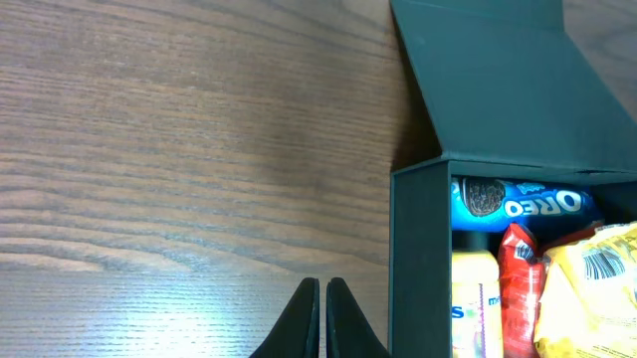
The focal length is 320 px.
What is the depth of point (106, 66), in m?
0.244
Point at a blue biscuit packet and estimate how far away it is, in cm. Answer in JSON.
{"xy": [553, 208], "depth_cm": 26.5}
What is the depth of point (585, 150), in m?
0.242
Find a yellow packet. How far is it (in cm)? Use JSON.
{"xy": [587, 321], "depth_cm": 22.7}
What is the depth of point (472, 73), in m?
0.264
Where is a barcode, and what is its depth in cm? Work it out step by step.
Location: (604, 265)
Edge pixels: (602, 251), (606, 278)
Size in the image = √((606 − 602)² + (278 − 251)²) = 27 px
Actual size ≈ 1.7 cm
Distance from the camera = focal length × actual size ÷ size in the image = 320 × 1.7 ÷ 27 = 20.1 cm
